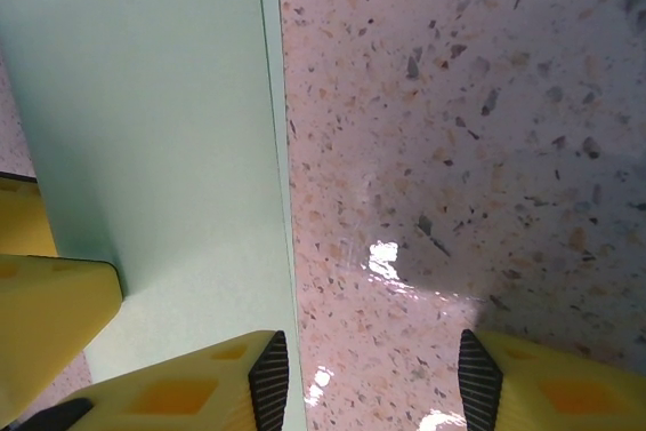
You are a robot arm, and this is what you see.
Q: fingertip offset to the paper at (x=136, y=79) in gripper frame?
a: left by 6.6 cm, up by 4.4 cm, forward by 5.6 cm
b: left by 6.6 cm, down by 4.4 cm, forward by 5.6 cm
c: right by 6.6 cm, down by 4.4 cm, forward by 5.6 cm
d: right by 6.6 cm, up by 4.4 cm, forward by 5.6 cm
a: left by 6.6 cm, up by 4.4 cm, forward by 5.6 cm
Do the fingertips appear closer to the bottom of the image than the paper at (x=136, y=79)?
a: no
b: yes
b: yes
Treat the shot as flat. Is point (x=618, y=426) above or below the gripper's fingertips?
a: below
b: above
a: below
